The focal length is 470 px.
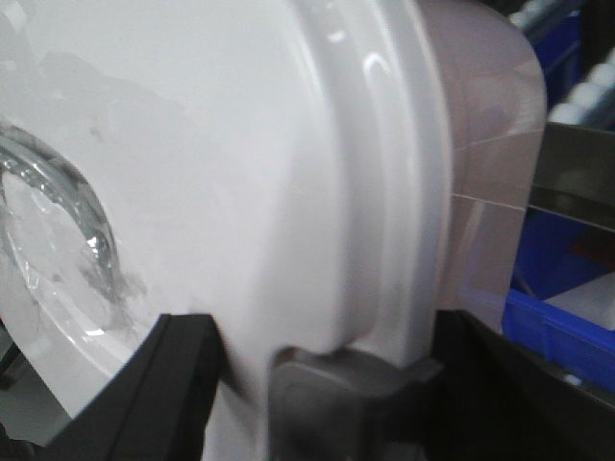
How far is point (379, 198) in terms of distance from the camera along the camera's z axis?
0.080m

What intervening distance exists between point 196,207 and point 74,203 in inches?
2.13

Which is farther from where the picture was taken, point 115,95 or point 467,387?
point 115,95

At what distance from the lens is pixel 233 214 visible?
96 mm

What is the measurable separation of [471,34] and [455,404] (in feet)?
0.311

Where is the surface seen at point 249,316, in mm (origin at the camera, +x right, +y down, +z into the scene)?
(-12, 21, 98)

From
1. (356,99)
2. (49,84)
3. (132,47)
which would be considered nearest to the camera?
(356,99)

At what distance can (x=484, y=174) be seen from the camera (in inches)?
5.02

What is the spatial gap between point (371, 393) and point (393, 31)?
0.188ft

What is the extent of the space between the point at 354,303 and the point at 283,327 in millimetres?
16

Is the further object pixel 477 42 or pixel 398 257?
pixel 477 42

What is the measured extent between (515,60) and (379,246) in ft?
0.286

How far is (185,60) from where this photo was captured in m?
0.090

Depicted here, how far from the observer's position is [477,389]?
0.281ft

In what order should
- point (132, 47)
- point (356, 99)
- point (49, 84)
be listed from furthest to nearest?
point (49, 84), point (132, 47), point (356, 99)

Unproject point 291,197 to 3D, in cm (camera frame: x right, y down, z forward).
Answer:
(-0.3, -0.3, 8.4)

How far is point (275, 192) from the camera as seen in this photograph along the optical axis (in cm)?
8.6

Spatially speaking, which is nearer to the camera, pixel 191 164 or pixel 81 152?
pixel 191 164

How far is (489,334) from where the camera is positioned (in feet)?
0.317

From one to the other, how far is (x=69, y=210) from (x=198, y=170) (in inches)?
2.44

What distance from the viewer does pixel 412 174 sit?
7.8 cm

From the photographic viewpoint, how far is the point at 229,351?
0.105m

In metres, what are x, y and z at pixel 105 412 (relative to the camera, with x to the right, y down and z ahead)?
(-0.031, 0.030, 0.073)
